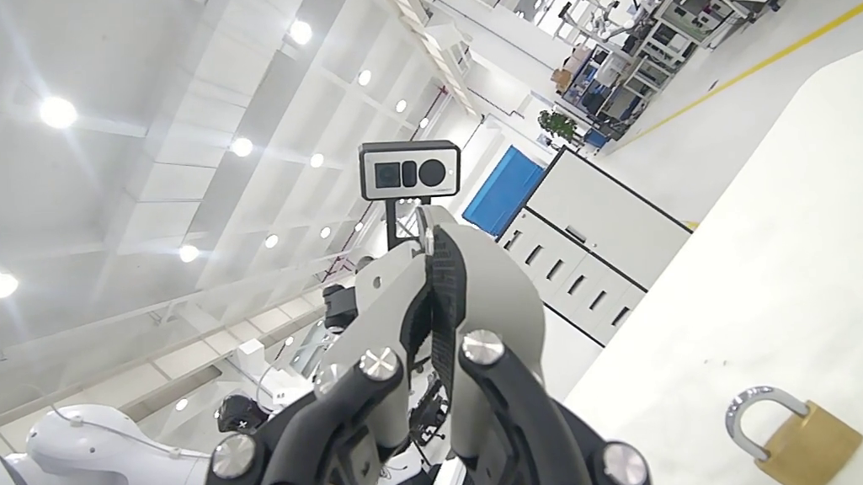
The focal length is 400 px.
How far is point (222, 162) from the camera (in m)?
3.847
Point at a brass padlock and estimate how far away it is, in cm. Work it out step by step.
Location: (811, 447)
Opposite edges: (734, 400), (839, 471)
Size in pixels = sqrt((839 - 734)^2 + (471 - 400)^2) = 127 px
Actual size ≈ 6.5 cm
Depth = focal length * actual size / size in pixels = 400 * 6.5 / 127 = 20.5 cm
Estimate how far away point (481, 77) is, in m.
6.120
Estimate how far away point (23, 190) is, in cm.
249.2
